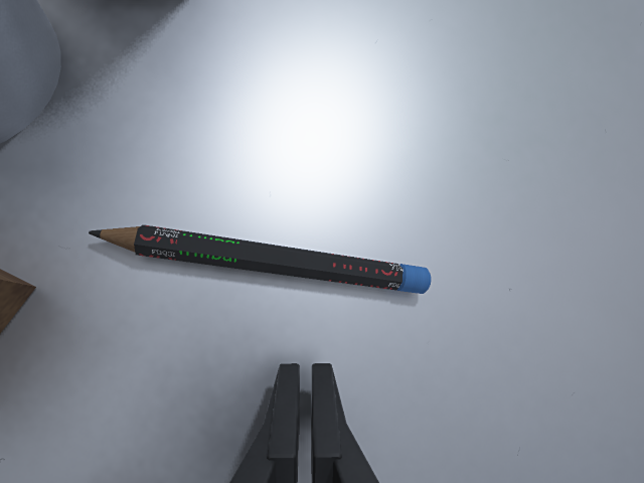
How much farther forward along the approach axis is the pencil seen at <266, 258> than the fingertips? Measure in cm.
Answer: 1.6 centimeters
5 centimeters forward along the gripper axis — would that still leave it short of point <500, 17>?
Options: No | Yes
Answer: Yes
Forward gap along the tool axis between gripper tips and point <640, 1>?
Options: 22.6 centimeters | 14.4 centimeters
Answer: 14.4 centimeters
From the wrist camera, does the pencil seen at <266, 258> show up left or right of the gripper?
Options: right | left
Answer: left
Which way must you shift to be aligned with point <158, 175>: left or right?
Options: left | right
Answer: left
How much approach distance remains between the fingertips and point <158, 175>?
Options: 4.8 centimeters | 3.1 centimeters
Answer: 3.1 centimeters
